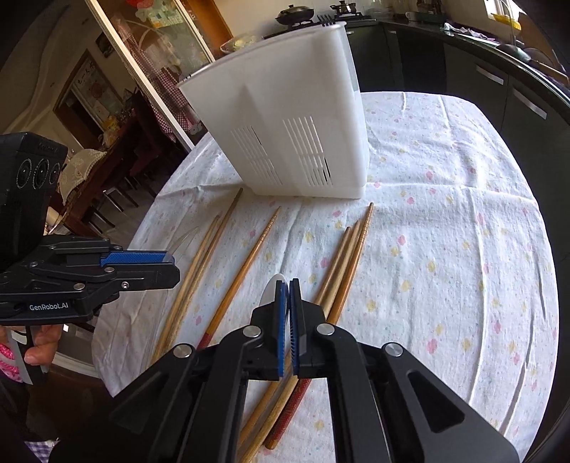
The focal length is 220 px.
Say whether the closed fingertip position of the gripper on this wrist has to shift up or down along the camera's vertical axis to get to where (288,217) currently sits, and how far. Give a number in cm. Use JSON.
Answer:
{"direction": "up", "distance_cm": 5.4}

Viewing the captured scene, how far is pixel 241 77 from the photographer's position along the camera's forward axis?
123mm

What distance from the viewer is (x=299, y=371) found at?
65 mm

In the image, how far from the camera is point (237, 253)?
223 mm

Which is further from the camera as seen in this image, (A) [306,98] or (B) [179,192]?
(B) [179,192]

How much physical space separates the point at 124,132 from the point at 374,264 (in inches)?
90.35

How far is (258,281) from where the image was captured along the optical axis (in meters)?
0.196

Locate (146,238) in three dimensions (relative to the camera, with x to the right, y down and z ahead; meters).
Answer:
(-0.227, 0.004, 0.314)

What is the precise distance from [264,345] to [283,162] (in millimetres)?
161

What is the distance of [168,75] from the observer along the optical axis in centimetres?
86.7

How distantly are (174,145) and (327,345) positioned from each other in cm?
190.6

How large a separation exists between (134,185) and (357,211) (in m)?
3.201

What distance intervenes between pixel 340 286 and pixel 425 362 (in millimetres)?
90

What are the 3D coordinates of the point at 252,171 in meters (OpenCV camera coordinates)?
(-0.032, -0.066, 0.221)

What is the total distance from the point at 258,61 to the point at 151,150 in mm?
1991

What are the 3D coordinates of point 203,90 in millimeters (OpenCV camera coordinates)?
(-63, -116, 140)

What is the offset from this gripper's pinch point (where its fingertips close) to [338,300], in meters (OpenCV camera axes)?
(0.040, 0.012, 0.026)

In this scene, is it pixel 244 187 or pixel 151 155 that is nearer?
pixel 244 187

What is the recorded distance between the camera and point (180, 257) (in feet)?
0.827

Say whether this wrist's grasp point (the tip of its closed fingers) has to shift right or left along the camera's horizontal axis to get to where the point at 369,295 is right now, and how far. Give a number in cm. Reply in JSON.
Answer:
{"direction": "right", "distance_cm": 6.4}

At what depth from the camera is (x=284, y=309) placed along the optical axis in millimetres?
93

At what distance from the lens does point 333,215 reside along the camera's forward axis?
20.3cm

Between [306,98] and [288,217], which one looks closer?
[306,98]

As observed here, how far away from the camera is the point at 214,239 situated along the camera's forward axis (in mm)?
241

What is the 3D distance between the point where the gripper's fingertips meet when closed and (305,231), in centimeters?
8.8

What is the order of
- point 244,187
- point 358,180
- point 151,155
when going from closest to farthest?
1. point 358,180
2. point 244,187
3. point 151,155

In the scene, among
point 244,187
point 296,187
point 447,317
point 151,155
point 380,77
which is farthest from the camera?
point 151,155
